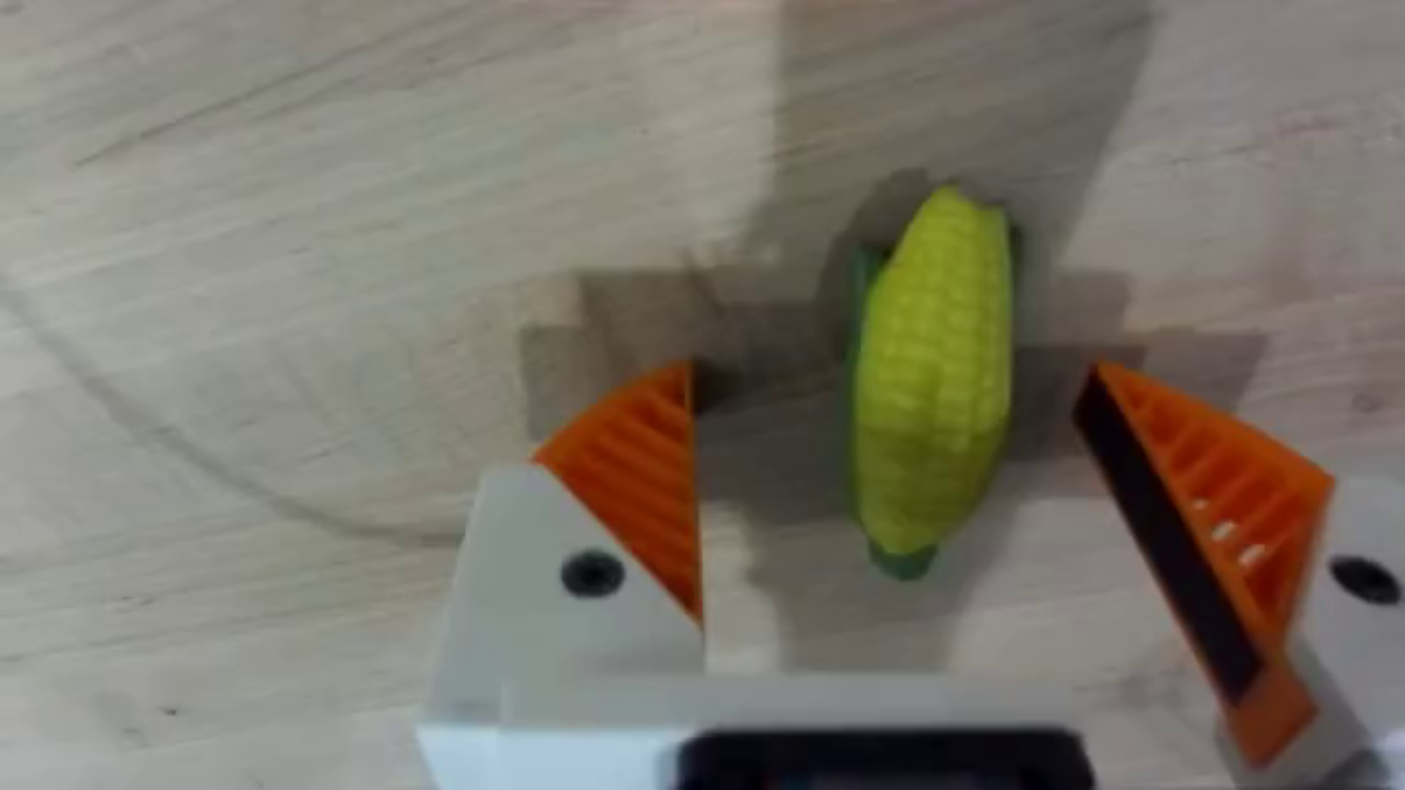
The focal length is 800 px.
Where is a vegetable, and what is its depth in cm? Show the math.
Position in the image: (934, 374)
Opposite edges: (850, 382), (1013, 382)
Size in the image = 1013 - 850 = 163 px
Physical size ≈ 3.4 cm
Depth = focal length · physical size / size in the image = 800 · 3.4 / 163 = 16.7 cm
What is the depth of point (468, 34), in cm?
16.1
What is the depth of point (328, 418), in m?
0.200
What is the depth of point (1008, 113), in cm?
16.9
